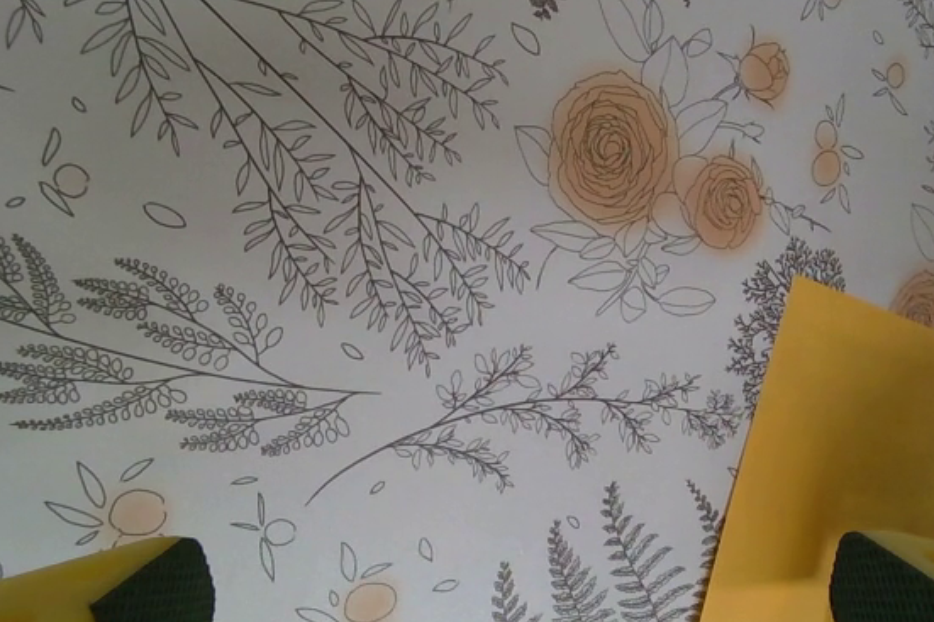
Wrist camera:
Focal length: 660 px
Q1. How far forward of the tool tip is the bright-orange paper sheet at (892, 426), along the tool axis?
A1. 130 mm

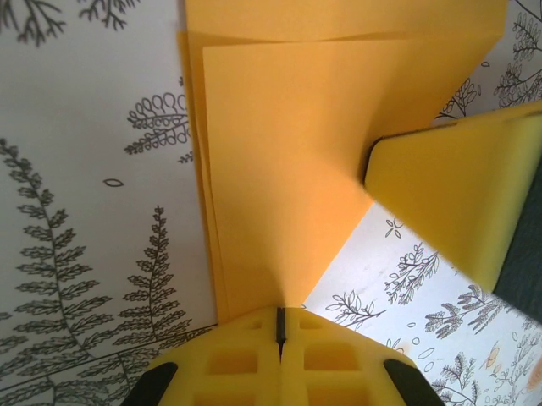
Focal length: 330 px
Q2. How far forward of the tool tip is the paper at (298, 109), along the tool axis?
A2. 8 mm

